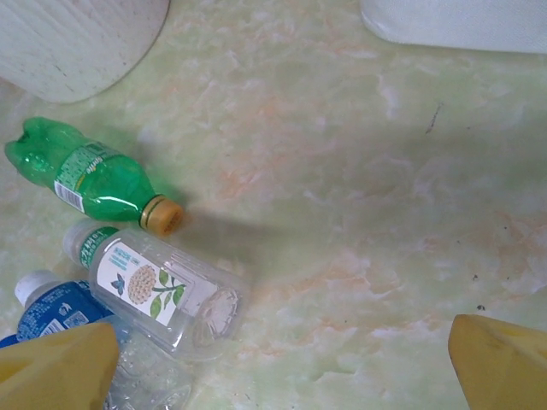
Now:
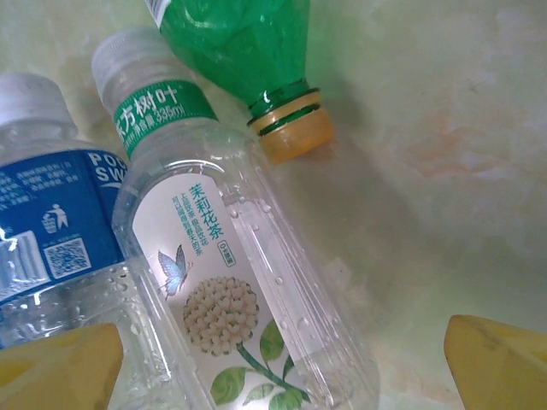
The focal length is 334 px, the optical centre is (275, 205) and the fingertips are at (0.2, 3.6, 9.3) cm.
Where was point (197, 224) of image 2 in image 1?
[121, 260]
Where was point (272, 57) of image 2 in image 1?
[133, 193]
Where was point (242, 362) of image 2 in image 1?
[156, 293]
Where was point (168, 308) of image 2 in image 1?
[123, 299]
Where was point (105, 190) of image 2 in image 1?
[86, 291]
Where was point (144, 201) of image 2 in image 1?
[98, 269]
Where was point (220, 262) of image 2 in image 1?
[134, 266]
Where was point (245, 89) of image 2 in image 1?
[132, 213]
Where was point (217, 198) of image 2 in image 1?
[125, 247]
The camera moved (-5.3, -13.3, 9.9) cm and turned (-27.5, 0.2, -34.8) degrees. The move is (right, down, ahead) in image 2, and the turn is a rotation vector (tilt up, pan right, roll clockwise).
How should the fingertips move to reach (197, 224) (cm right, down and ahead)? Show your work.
Same point in image 1: (121, 260)
Lens distortion: small
With the camera's turn undone = (121, 260) rotated by (27.5, -0.2, 34.8) degrees = (150, -7)
Parallax in y = -7 - 224 = -231 px
Pixels from centre = -7 - 205 = -212 px
Depth = (focal length * move down - pixels from centre * move ahead) / parallax = (334 * (-13.3) - (-212) * 9.9) / (-231) = (-4442.2 - (-2098.8)) / (-231) = -2343.4 / (-231) = 10.1 cm
Right of the camera = (x - centre x) * depth / focal length = (197 - 275) * 10.1 / 334 = -2.4 cm
Down from the camera = (y - centre y) * depth / focal length = (224 - 205) * 10.1 / 334 = 0.6 cm
Offset = (right, down, depth) - fingertips = (-2.4, 0.6, 10.1) - (0.2, 3.6, 9.3) = (-2.6, -3.0, 0.8) cm
Would closing now pinch that exact spot? no
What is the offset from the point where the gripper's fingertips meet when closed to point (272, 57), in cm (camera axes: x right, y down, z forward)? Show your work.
Same point in image 1: (133, 193)
Lens distortion: small
With the camera's turn undone = (133, 193) rotated by (27.5, -0.2, 34.8) degrees = (195, -79)
Parallax in y = -79 - 57 = -136 px
Pixels from centre = -79 - 205 = -284 px
Depth = (focal length * move down - pixels from centre * move ahead) / parallax = (334 * (-13.3) - (-284) * 9.9) / (-136) = (-4442.2 - (-2811.6)) / (-136) = -1630.6 / (-136) = 12.0 cm
Right of the camera = (x - centre x) * depth / focal length = (272 - 275) * 12.0 / 334 = -0.1 cm
Down from the camera = (y - centre y) * depth / focal length = (57 - 205) * 12.0 / 334 = -5.3 cm
Offset = (right, down, depth) - fingertips = (-0.1, -5.3, 12.0) - (0.2, 3.6, 9.3) = (-0.3, -8.9, 2.7) cm
Would closing now pinch that exact spot? no
